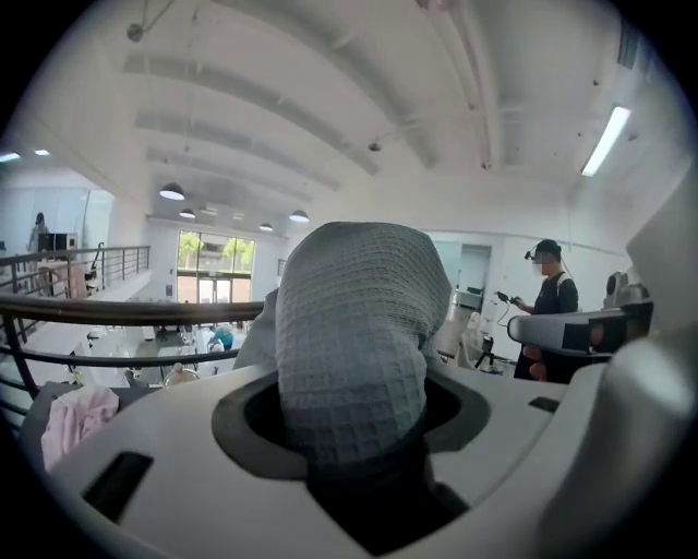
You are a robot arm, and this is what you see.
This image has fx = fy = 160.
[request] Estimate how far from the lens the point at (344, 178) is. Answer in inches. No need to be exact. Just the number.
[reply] 171
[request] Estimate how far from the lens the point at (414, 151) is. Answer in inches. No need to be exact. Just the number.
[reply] 98
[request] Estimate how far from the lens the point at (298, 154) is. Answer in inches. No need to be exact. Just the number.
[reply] 130
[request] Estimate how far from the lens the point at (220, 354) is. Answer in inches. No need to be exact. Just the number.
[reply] 21
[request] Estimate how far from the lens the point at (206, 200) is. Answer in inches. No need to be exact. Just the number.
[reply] 160
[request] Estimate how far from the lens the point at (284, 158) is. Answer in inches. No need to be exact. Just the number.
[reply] 132
